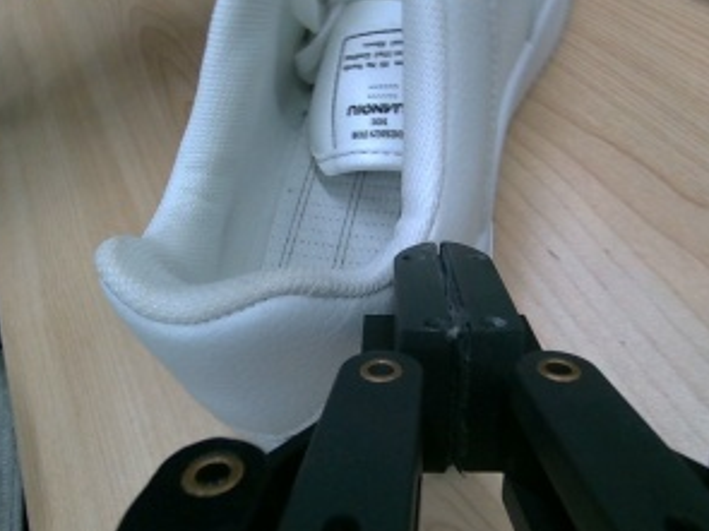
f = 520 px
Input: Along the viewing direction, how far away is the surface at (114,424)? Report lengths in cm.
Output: 20.5
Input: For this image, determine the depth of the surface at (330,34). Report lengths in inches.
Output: 7.5
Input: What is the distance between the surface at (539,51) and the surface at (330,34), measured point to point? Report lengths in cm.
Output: 8.2
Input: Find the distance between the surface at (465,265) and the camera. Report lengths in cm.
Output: 9.5
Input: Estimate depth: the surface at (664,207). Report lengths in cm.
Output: 16.6
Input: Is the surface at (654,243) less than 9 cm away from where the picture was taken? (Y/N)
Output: N
